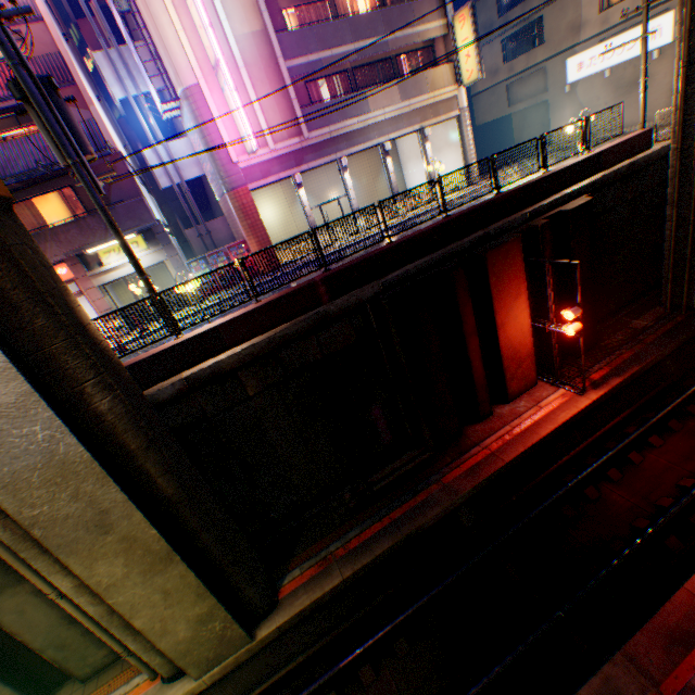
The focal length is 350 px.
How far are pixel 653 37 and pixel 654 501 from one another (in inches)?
1011

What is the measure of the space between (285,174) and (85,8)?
39.8ft

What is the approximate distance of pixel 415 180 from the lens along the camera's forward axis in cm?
2805

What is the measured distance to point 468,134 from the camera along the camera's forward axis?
22.2 meters

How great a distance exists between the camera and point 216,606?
8156 mm

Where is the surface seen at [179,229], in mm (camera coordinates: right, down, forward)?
(-13292, -9335, 27531)

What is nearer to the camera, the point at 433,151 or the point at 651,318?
the point at 651,318

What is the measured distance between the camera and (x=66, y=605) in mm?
7453

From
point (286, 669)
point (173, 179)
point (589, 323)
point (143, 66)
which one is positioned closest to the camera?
point (286, 669)

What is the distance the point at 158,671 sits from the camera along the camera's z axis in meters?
8.93

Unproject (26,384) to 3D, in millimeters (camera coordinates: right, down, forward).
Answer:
(-5072, 592, 5492)

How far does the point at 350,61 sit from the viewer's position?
18078mm

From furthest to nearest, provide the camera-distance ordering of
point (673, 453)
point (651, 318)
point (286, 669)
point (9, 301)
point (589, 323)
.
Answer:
point (651, 318)
point (589, 323)
point (673, 453)
point (286, 669)
point (9, 301)

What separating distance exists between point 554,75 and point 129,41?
27.3 m

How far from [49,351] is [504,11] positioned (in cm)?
3760

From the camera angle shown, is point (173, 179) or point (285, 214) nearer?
point (173, 179)

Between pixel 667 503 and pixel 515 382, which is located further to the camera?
pixel 515 382

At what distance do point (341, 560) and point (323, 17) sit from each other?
25.2m

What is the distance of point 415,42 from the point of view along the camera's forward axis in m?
19.1

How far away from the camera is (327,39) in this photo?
57.1 ft

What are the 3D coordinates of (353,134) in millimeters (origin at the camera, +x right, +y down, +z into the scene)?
(333, -11888, 19359)

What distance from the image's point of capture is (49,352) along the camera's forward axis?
5812 millimetres

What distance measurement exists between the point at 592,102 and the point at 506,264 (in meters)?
22.3
